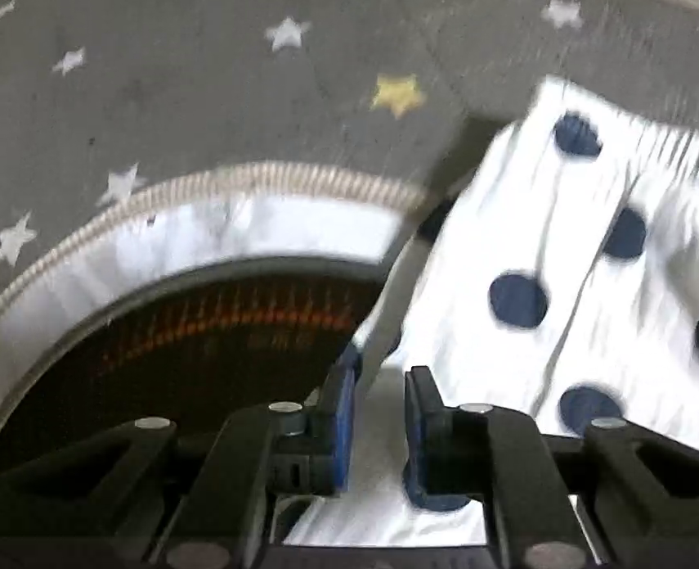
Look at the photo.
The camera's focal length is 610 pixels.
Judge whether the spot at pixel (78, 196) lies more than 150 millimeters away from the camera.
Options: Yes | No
Yes
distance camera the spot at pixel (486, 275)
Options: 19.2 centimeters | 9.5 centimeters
19.2 centimeters
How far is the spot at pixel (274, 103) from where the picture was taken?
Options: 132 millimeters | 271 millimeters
271 millimeters
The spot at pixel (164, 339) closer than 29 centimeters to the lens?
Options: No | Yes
Yes
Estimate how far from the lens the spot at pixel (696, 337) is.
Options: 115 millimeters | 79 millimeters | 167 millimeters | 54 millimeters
167 millimeters
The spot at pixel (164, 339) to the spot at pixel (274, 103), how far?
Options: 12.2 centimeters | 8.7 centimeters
12.2 centimeters
